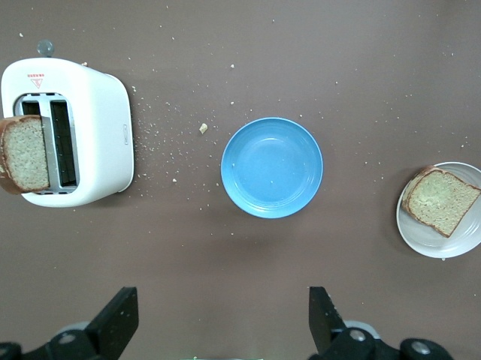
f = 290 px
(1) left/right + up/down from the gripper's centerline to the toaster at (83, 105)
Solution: 8.8 inches to the left, 6.0 inches up
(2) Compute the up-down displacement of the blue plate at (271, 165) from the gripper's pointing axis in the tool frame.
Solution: 2.4 inches up
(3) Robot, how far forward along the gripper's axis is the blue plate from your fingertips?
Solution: 16.7 inches
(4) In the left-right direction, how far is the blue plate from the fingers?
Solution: 2.6 inches to the right
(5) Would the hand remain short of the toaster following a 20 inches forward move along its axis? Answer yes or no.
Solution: no
